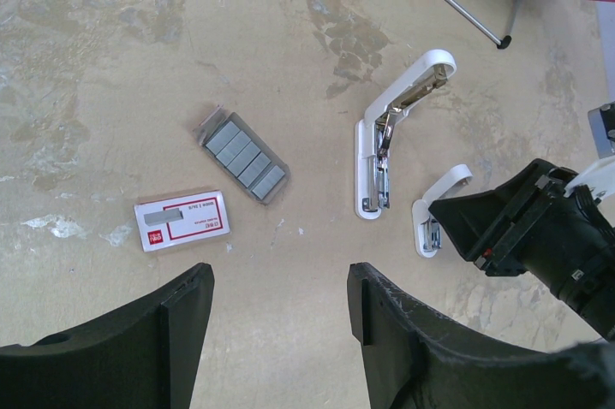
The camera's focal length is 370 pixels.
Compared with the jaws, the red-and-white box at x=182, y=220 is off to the left.
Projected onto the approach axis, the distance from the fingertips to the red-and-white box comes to 108 mm.
